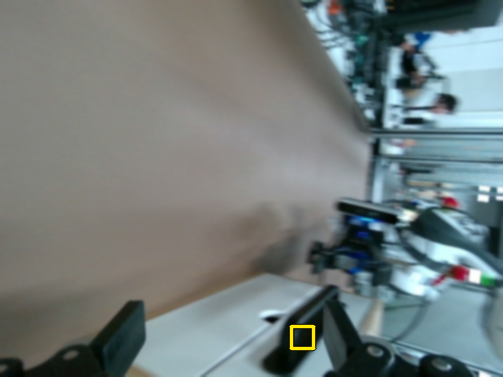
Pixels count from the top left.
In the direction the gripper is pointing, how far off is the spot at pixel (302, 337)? 11.0 centimetres.
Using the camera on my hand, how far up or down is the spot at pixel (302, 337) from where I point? 8.3 centimetres down.
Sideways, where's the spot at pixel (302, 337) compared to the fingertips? 5.5 centimetres to the right.
